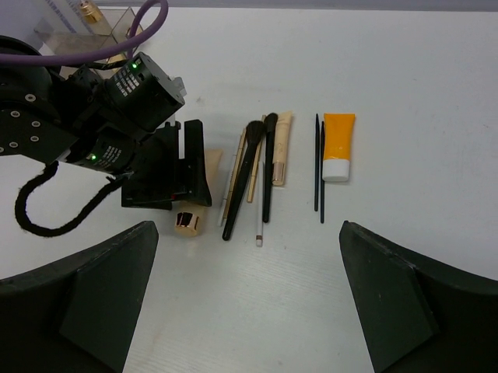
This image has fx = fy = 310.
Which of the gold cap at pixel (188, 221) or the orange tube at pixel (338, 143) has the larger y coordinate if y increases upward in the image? the orange tube
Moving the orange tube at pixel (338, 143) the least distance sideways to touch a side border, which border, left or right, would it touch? right
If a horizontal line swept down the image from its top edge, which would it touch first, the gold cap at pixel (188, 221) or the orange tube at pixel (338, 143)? the orange tube
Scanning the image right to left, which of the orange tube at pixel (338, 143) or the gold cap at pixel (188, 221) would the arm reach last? the gold cap
